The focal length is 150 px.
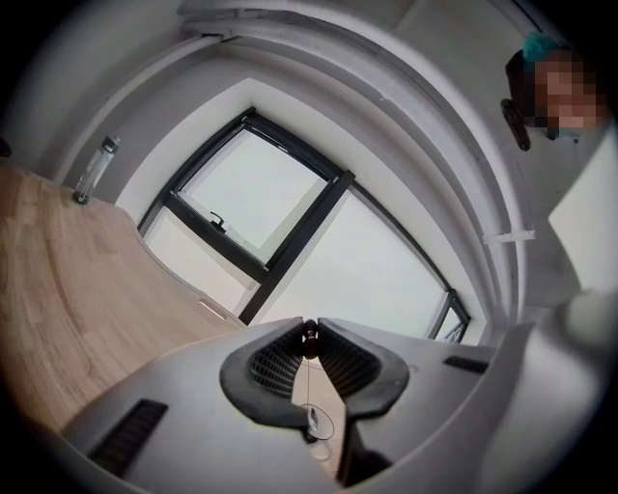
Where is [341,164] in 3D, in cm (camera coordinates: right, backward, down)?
(23.7, -95.5, -59.3)

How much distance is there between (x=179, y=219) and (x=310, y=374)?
1.12m

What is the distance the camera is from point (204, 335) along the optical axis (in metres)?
0.31

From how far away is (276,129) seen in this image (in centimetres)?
91.4

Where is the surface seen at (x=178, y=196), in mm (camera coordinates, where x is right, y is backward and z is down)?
(-864, -749, -335)

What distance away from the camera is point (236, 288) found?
0.83 metres

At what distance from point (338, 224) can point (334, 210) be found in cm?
10.1

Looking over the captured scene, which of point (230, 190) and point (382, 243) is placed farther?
point (382, 243)

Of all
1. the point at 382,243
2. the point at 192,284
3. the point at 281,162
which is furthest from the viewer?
the point at 382,243

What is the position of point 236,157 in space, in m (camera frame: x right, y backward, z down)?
(-0.520, -0.892, -0.643)

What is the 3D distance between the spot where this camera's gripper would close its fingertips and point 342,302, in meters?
0.97

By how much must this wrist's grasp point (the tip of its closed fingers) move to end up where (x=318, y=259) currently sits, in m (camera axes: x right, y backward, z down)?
(0.058, -0.860, 0.030)

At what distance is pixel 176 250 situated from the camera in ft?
2.48

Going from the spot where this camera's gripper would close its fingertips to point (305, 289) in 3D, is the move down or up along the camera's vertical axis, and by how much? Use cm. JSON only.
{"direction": "down", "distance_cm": 23.3}

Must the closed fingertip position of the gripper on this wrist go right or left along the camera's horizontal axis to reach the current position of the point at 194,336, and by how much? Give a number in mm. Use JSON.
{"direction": "left", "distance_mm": 296}

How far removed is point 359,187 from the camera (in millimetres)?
1016

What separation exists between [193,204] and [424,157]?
1552mm

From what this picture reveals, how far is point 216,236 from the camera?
79.4 cm

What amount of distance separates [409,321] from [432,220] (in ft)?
3.07

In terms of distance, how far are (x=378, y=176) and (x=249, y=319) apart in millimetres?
1182

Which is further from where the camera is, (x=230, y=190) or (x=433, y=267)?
(x=433, y=267)

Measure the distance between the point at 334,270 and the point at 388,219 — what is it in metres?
0.59

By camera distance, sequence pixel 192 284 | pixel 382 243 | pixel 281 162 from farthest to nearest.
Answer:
pixel 382 243
pixel 281 162
pixel 192 284

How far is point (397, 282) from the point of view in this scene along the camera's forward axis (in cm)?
109.6

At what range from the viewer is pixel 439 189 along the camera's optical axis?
80.6 cm

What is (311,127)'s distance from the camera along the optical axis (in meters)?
0.80
